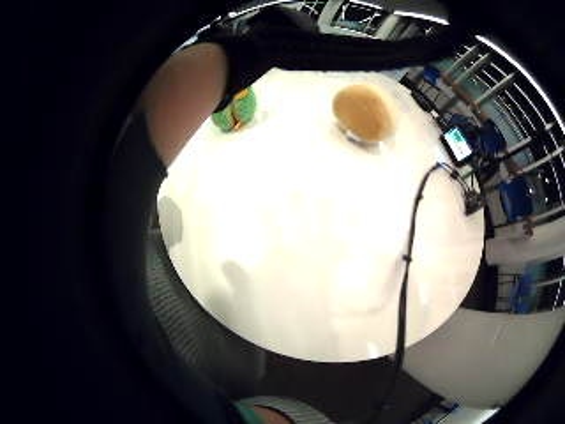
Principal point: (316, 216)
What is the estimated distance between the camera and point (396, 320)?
15.6 cm

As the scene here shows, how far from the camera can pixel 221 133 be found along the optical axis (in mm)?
178

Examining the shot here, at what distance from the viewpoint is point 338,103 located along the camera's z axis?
163 millimetres

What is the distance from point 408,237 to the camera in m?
0.19

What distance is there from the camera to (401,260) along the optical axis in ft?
0.60
